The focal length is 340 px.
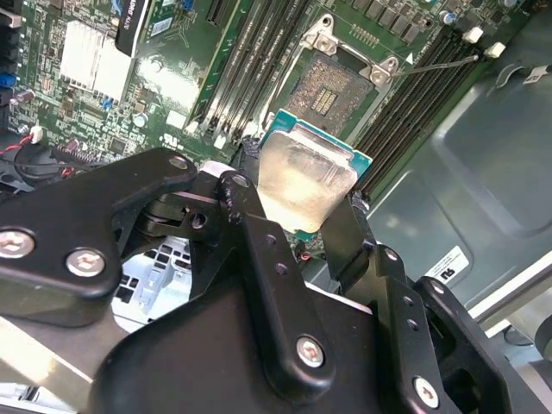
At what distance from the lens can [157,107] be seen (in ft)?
0.870

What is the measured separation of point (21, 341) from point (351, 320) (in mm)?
68

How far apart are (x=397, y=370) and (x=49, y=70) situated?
0.966ft

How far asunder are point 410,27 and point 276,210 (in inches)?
6.73

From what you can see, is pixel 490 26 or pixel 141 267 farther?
pixel 141 267

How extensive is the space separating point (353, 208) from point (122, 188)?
92 mm

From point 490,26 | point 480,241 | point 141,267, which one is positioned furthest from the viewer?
point 141,267

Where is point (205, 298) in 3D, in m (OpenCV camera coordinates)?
(-0.014, 0.019, 0.071)

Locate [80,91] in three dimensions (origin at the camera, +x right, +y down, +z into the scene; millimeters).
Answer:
(-148, -87, 258)

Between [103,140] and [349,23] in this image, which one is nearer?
[349,23]

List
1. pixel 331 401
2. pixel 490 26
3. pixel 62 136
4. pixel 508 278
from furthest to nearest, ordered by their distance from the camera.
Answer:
1. pixel 62 136
2. pixel 490 26
3. pixel 508 278
4. pixel 331 401

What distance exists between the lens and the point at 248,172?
127mm

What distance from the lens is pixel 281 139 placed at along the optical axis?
0.135 metres

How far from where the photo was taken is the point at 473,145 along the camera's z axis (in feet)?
0.770

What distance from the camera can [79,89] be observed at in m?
0.257

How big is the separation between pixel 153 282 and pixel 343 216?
0.750 feet

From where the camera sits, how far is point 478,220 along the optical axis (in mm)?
203

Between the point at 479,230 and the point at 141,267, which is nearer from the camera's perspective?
the point at 479,230

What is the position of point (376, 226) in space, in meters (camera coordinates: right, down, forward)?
(0.089, 0.018, 0.299)

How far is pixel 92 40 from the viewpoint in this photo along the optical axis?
231 millimetres

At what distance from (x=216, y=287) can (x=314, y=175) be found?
0.259 feet

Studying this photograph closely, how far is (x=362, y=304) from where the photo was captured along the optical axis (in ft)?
0.338

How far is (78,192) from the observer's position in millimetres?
74
